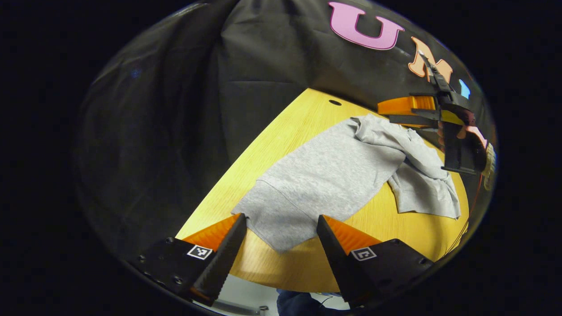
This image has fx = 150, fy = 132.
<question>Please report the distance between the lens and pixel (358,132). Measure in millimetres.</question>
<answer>About 316 mm.</answer>
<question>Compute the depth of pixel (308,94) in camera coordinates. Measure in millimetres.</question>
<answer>About 542 mm.</answer>
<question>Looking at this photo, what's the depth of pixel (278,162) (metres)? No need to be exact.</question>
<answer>About 0.21 m.</answer>
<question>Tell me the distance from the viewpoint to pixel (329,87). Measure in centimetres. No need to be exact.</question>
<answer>About 58 cm.</answer>
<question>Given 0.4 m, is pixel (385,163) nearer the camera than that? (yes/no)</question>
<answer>Yes.</answer>
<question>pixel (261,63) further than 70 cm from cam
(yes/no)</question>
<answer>No.</answer>
